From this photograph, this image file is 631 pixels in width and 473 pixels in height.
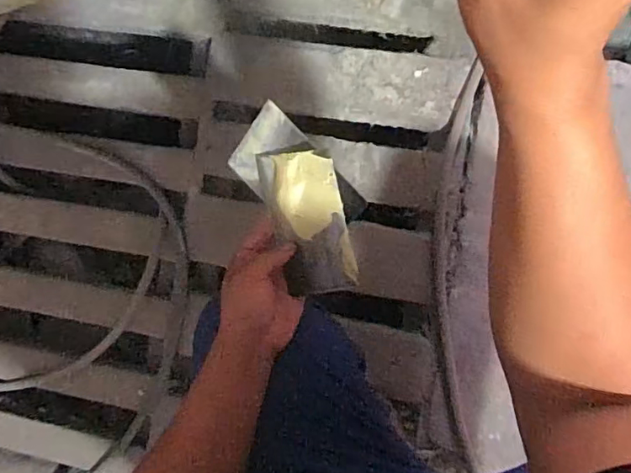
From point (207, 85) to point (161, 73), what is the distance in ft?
0.273

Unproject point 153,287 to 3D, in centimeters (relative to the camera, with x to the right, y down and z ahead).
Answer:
(-26.9, 8.4, 87.2)

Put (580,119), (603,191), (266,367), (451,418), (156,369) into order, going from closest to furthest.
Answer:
(580,119) → (603,191) → (266,367) → (451,418) → (156,369)

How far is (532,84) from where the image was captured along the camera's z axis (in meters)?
0.228

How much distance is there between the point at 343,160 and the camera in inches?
33.00

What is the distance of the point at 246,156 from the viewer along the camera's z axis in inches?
20.35

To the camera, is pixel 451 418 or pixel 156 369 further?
pixel 156 369

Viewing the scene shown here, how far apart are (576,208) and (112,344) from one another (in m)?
0.816

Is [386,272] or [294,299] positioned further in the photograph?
[386,272]

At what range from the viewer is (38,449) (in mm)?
974

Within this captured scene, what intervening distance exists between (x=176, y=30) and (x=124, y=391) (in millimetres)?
622

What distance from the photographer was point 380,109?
834 millimetres

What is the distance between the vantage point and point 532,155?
251 mm

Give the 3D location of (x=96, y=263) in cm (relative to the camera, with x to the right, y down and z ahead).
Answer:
(-44.8, 5.6, 107.4)

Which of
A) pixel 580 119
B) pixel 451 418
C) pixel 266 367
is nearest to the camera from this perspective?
pixel 580 119

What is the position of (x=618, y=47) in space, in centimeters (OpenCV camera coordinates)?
(57.2, -35.6, 99.1)

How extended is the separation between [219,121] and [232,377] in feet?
1.725

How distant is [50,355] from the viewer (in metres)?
0.914

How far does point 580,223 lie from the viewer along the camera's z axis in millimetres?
267

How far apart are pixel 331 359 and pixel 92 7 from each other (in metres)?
0.734

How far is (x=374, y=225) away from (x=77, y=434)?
663 millimetres

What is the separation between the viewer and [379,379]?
33.08 inches

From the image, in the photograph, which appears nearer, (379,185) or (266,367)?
(266,367)
